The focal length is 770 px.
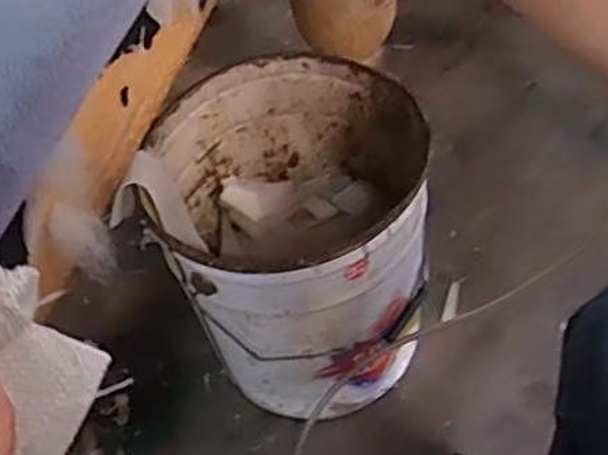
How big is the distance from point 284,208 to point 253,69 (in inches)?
6.78

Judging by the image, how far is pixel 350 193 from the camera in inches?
37.57

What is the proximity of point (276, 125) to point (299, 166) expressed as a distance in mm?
67

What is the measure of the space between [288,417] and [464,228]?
0.379m

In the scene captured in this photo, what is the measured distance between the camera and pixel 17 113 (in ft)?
0.802

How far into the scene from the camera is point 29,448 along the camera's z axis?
0.220 m

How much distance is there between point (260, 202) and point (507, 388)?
0.379 metres

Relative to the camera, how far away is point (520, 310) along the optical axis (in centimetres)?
98.0

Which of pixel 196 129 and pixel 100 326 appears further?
pixel 100 326

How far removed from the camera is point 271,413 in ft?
3.163

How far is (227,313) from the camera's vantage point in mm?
779

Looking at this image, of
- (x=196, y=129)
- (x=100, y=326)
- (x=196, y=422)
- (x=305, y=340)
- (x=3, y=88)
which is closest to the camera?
(x=3, y=88)

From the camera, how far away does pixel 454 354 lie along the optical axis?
0.984 meters

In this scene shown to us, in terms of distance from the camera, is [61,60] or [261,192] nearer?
[61,60]

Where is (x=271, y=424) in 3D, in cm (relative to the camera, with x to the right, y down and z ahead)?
(-4.2, 24.9, 96.7)

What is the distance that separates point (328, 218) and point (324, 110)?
0.133m

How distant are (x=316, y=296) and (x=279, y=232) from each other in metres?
0.176

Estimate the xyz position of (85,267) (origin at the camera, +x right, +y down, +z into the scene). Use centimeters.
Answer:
(-9.6, 1.8, 33.5)

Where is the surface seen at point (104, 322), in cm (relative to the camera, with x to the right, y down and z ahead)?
(-28.6, 13.7, 109.3)

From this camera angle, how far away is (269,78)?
0.902 metres

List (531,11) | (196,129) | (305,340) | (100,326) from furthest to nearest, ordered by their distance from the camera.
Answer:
1. (100,326)
2. (196,129)
3. (305,340)
4. (531,11)

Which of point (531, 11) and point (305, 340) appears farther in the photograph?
point (305, 340)

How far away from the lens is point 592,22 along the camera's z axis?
25.8 cm
